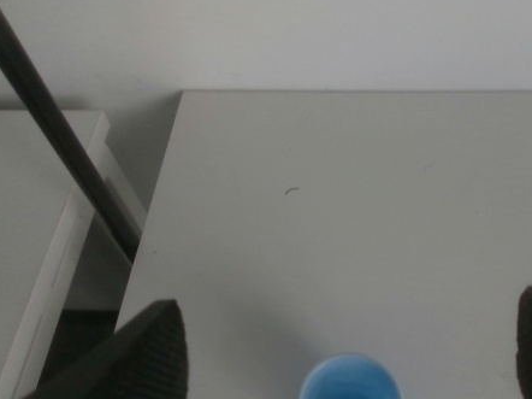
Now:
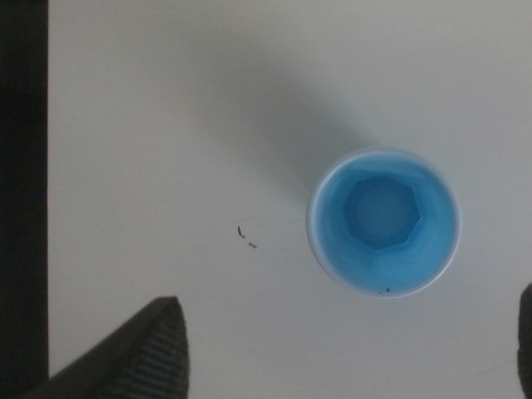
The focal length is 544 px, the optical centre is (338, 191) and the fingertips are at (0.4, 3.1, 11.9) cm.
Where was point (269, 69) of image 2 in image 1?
[269, 316]
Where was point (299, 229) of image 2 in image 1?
out of view
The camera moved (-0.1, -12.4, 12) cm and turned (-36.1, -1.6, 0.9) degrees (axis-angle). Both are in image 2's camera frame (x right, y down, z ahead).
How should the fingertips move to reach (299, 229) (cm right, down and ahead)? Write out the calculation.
In image 1: out of view, so can't triangulate
Estimated depth: about 33.5 cm
Right of the camera = (x - centre x) * depth / focal length = (299 - 338) * 33.5 / 544 = -2.4 cm
Down from the camera = (y - centre y) * depth / focal length = (229 - 191) * 33.5 / 544 = 2.3 cm
Offset = (right, down, depth) - fingertips = (-2.4, 2.3, 33.5) - (0.4, 3.1, 11.9) = (-2.8, -0.8, 21.6) cm
Would closing now pinch that exact spot? no
